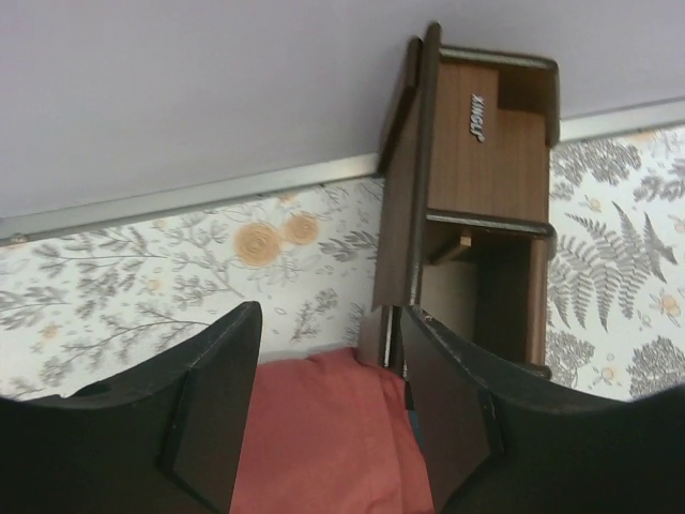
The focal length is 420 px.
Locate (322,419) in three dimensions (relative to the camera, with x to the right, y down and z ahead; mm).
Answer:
(-8, 116, 308)

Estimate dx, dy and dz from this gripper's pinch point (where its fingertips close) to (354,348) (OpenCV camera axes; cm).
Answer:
(1.8, 5.3, 19.1)

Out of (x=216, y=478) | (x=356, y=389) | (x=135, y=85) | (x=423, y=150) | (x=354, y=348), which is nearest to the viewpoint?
(x=216, y=478)

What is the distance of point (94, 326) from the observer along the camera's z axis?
35.7cm

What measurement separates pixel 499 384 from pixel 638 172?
38.8 cm

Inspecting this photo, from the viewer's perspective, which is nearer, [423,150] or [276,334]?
[423,150]

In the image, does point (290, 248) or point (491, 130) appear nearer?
point (491, 130)

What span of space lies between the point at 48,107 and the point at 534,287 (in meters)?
0.305

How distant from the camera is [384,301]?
275 mm

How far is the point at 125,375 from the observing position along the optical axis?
0.084 m

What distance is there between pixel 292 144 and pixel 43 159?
7.41 inches

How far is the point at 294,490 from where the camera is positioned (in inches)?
11.47

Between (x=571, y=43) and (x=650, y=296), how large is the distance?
21.3 cm

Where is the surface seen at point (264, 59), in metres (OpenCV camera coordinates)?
(-0.042, -0.122, 0.253)

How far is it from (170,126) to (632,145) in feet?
1.282

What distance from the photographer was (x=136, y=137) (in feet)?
1.001

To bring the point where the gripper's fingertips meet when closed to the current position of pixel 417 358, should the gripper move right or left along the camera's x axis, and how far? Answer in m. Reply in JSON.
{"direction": "right", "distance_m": 0.025}

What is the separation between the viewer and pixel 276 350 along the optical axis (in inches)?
13.70

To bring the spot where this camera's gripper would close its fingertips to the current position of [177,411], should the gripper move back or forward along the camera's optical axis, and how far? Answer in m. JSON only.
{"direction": "back", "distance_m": 0.077}

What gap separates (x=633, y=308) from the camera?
345mm

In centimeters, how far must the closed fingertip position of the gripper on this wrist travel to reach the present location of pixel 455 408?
7.1

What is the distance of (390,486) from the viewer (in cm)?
29.6

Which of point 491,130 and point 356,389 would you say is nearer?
point 491,130

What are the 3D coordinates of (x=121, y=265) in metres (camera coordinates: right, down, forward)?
(-0.187, 0.004, 0.366)

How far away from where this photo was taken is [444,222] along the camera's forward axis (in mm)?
227

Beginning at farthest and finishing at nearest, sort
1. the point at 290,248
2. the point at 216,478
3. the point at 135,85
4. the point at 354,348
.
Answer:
the point at 290,248 → the point at 354,348 → the point at 135,85 → the point at 216,478

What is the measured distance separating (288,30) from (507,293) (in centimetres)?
19.8
